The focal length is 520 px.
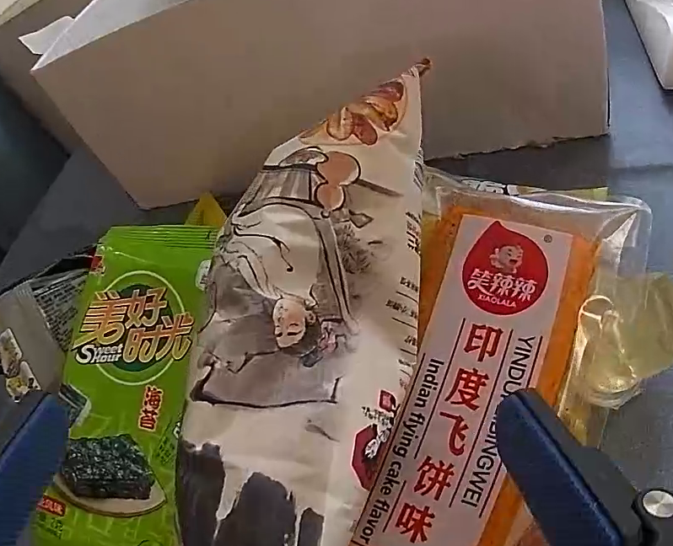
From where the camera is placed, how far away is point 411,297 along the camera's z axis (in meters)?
0.134

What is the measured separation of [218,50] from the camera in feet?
0.717

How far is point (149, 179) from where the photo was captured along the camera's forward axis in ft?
0.978

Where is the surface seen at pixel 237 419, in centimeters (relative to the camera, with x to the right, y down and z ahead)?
(-2.1, 3.2, 10.8)

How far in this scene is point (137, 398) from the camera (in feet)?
0.560

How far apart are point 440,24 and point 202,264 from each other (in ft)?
0.456

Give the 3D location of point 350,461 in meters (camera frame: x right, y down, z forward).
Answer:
(0.004, 0.041, 0.109)

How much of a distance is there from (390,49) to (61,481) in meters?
0.224

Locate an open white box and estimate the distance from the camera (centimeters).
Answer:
[328, 34], 20.8 centimeters

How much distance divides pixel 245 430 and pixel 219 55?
0.180 meters

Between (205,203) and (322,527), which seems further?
(205,203)

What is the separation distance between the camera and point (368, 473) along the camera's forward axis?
11.3cm

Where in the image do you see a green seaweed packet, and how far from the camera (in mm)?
[126,397], 172 mm

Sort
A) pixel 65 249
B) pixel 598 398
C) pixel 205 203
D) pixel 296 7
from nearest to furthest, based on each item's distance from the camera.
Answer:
pixel 598 398
pixel 296 7
pixel 205 203
pixel 65 249

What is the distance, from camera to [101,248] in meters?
0.196

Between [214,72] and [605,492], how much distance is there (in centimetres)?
22.8

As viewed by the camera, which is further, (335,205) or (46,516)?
(46,516)

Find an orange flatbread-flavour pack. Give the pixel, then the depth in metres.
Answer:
(480, 422), 0.134 metres

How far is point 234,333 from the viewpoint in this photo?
0.380 ft

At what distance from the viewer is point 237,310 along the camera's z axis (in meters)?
0.118
